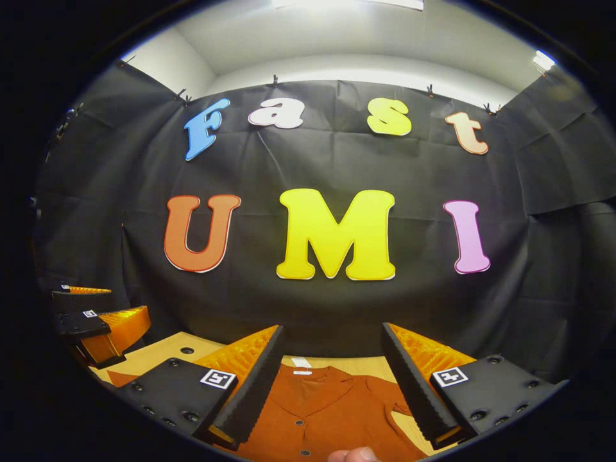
[request] Quick one: depth of the spot at pixel <477, 230>?
A) 32.4 cm B) 60.5 cm
[reply] B
[request] Quick one: the spot at pixel <334, 127> nearer the lens than the spot at pixel <415, 221>?
A) No B) Yes
[reply] A
[request] I want to know how far the spot at pixel <477, 143> is from the camera.
A) 147.3 cm B) 69.1 cm C) 313.8 cm
[reply] B
